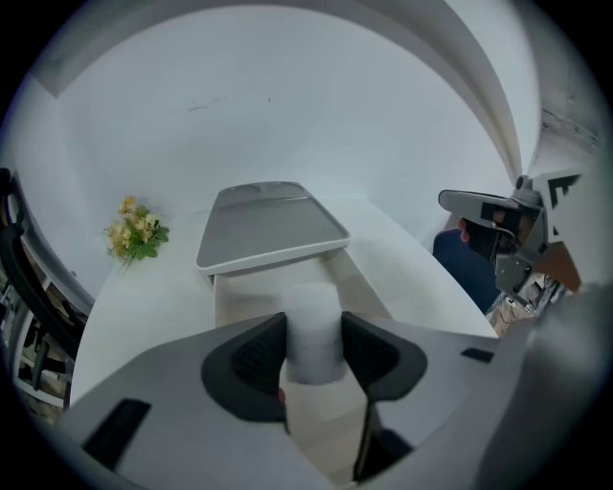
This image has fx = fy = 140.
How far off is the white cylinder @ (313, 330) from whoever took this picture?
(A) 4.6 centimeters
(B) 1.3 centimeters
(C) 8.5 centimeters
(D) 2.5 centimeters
C
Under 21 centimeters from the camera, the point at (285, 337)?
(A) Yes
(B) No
A
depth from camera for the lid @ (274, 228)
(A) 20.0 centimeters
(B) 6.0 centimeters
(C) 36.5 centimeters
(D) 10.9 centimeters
A
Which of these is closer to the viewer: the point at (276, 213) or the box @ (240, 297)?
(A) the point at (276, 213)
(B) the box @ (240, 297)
B
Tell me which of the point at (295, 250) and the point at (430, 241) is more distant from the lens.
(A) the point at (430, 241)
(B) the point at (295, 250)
A
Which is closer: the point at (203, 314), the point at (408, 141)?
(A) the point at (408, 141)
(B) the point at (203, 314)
B
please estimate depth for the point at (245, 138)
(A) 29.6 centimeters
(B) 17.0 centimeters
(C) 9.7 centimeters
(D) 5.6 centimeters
A
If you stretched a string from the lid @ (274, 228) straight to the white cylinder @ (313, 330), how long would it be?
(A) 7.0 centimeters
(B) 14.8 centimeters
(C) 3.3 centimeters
B
